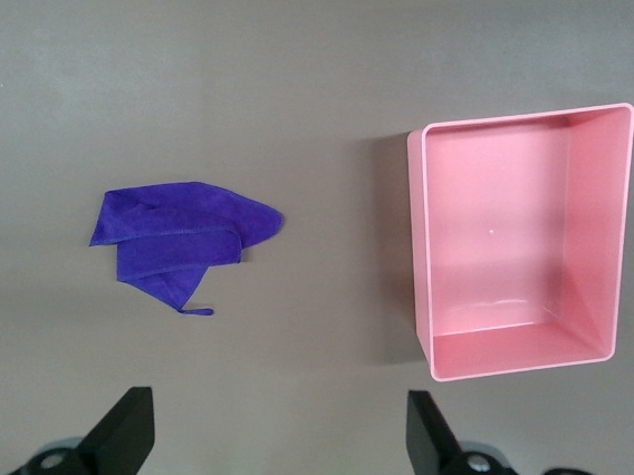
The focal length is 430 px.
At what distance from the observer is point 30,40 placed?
0.52 m

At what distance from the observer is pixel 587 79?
57.0 centimetres

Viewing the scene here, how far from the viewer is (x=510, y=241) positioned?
614 mm

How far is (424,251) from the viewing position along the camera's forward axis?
0.53 metres

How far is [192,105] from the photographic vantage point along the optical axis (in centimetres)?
55.1

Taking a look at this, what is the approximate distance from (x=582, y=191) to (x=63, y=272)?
2.353 ft

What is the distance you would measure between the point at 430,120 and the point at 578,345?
1.211 ft

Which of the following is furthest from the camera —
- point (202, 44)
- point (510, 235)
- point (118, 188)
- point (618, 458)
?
point (618, 458)

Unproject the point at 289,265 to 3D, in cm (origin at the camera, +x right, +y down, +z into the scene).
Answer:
(-3.9, 4.0, 60.9)

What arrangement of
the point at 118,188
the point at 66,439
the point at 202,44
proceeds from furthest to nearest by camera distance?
1. the point at 66,439
2. the point at 118,188
3. the point at 202,44

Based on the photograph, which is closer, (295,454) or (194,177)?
(194,177)

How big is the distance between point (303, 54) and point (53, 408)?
0.63 metres

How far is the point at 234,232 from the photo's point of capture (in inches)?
23.18

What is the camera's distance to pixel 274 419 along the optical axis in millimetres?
669

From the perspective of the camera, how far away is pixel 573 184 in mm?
593

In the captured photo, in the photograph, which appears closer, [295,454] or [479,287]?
[479,287]

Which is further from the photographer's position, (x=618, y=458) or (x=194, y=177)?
(x=618, y=458)

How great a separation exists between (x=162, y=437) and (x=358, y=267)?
40.8 cm

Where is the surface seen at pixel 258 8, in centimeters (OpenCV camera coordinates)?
(-7.2, -28.1, 52.8)

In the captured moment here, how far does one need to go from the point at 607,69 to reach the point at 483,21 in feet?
0.59

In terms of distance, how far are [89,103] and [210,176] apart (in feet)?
0.57

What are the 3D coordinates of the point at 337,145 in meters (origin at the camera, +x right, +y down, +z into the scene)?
(0.027, -0.122, 0.573)

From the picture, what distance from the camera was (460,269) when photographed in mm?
620
